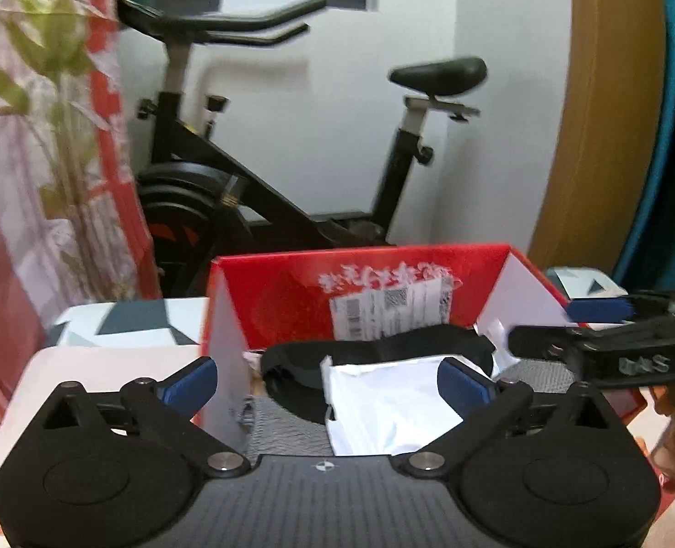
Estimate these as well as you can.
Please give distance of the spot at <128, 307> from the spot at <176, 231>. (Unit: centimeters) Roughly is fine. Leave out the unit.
44
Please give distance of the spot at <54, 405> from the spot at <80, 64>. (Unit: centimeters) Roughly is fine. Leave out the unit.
59
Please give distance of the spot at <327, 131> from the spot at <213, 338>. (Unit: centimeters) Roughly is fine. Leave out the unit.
94
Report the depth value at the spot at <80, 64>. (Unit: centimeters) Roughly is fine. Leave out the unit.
36
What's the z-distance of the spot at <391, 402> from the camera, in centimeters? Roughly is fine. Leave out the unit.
24
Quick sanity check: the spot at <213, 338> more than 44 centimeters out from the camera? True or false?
False
